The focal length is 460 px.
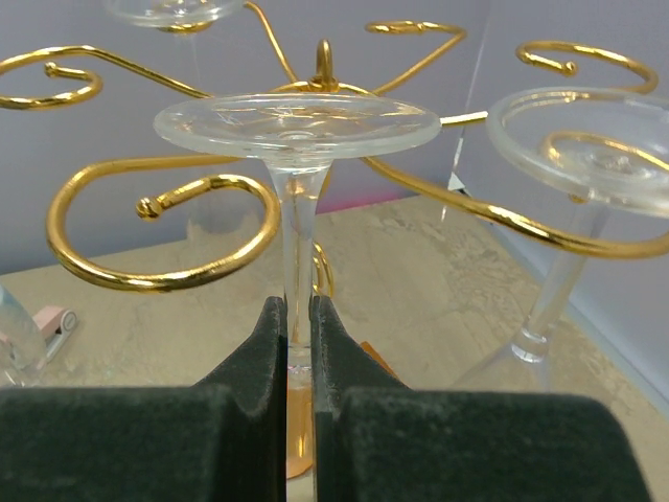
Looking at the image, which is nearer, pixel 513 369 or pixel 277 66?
pixel 513 369

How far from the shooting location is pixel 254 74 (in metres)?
0.540

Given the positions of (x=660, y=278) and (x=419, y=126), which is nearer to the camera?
(x=419, y=126)

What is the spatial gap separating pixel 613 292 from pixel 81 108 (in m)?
0.625

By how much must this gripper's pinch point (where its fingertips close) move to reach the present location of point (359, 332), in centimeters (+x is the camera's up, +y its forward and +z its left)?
(-7.2, 35.7, -3.8)

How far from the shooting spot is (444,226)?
2.147 feet

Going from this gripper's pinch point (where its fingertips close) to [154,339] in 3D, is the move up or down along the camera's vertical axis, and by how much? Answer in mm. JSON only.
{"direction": "down", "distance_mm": 80}

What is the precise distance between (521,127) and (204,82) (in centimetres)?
47.2

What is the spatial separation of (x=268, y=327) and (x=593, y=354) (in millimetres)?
491

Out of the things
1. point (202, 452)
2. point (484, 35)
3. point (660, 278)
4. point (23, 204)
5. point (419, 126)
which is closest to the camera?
point (202, 452)

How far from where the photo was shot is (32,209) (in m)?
0.547

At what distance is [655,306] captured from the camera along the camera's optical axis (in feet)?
1.528

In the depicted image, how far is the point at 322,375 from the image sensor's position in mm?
83

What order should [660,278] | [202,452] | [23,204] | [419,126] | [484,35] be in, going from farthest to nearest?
[484,35]
[23,204]
[660,278]
[419,126]
[202,452]

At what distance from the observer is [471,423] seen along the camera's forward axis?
33 mm

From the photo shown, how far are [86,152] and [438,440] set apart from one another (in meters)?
0.596

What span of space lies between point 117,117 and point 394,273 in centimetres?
38.1

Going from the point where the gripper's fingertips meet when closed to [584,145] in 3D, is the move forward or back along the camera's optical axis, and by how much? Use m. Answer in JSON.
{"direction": "back", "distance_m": 0.018}

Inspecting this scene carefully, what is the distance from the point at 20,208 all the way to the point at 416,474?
25.65 inches

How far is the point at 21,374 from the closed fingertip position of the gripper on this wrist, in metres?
0.282

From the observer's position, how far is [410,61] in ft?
1.972

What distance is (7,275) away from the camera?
0.549 meters

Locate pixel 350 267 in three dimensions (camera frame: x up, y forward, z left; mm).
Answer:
(-21, 583, -20)

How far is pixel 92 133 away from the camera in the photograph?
1.691 ft

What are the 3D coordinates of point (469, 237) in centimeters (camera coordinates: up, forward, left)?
(1.8, 63.7, -18.5)

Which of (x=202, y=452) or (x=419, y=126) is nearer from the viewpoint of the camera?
(x=202, y=452)

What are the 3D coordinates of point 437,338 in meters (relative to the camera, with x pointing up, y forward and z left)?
(-0.096, 0.504, -0.112)
